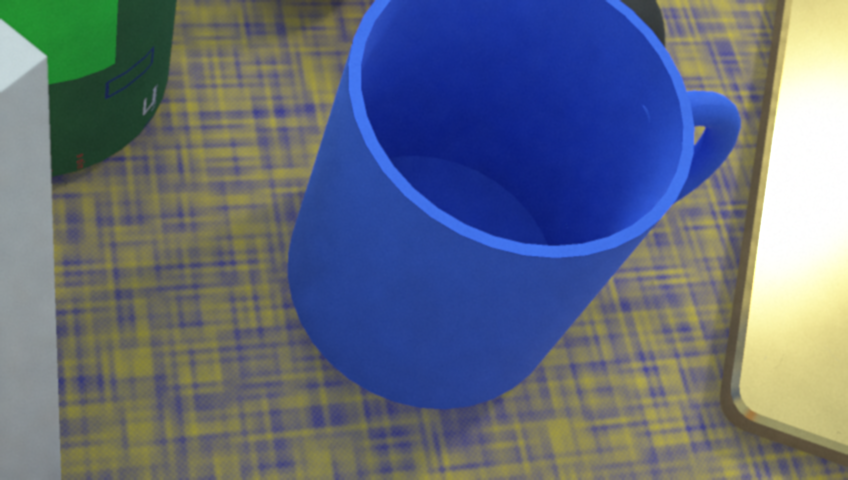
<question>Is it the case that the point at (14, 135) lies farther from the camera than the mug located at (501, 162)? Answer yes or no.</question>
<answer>no</answer>
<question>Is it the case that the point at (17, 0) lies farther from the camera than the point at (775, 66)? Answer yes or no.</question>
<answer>no</answer>
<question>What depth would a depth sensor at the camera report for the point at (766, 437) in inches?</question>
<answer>15.7</answer>
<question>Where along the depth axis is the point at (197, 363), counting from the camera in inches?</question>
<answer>14.5</answer>
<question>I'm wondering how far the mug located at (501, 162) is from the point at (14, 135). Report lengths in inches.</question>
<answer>10.4</answer>
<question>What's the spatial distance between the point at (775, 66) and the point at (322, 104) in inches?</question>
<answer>6.7</answer>
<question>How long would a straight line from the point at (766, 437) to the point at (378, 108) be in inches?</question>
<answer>6.3</answer>
